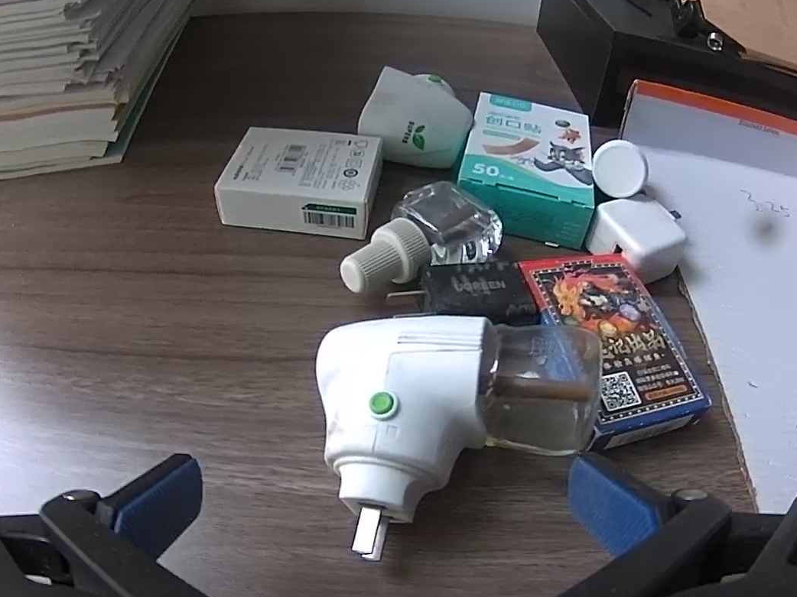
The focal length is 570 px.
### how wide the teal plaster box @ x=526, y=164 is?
Probably around 69 mm.

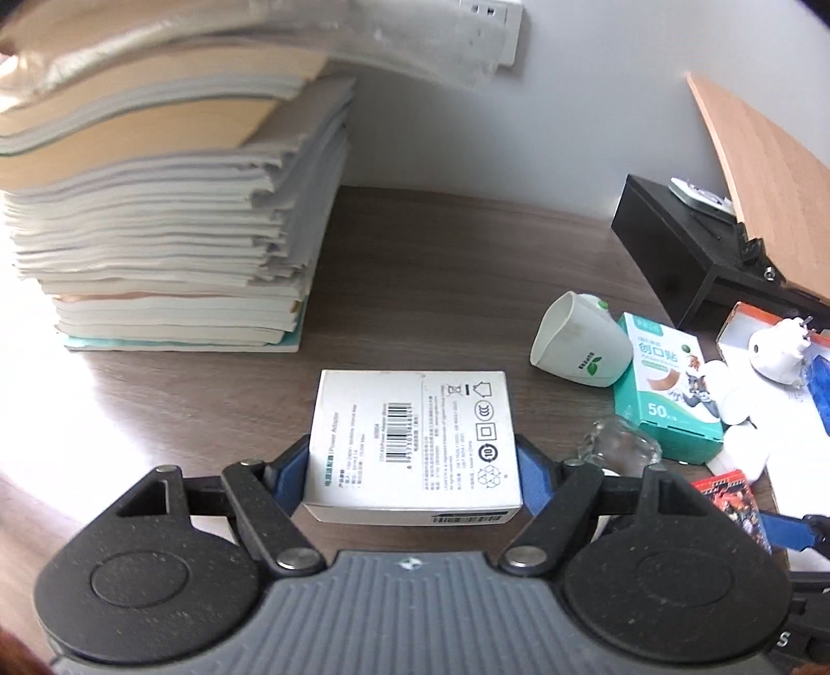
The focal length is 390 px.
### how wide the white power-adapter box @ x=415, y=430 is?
Probably around 74 mm.

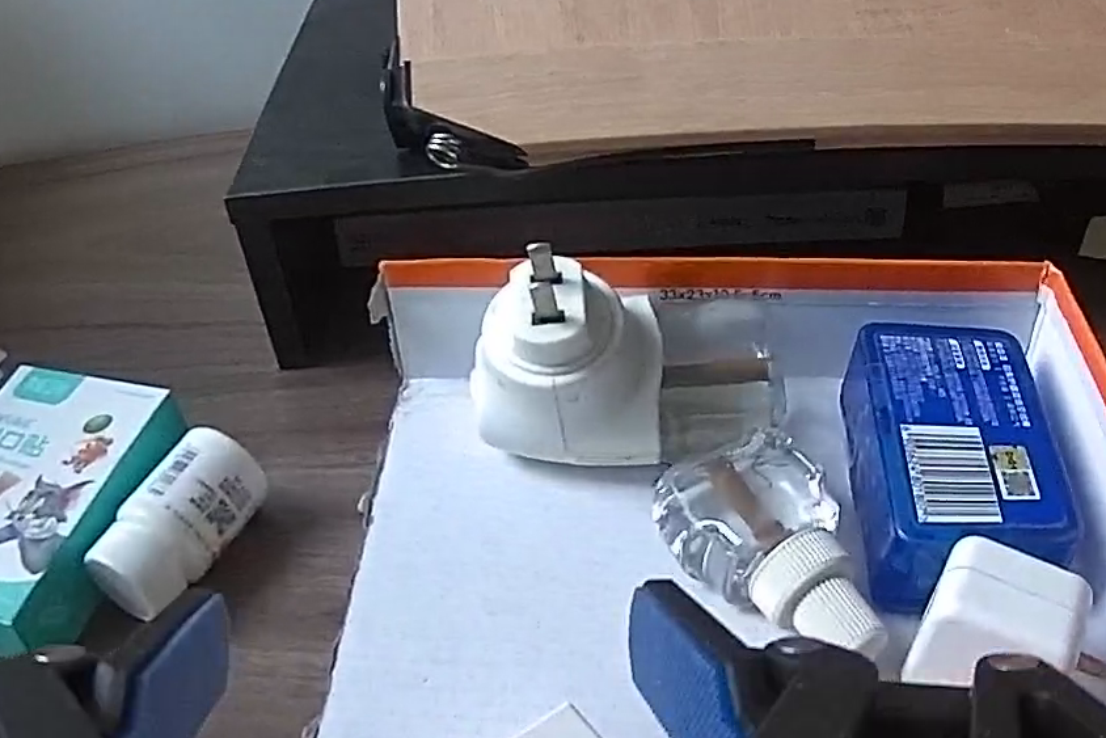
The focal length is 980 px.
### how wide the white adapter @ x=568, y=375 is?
Probably around 54 mm.

